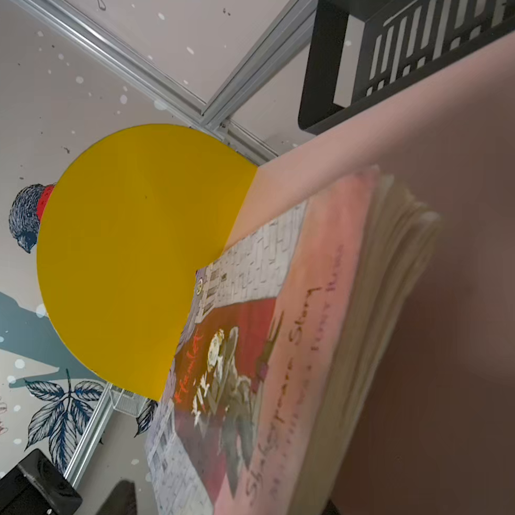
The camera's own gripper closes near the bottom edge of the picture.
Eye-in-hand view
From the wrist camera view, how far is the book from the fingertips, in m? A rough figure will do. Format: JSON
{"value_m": 0.06}

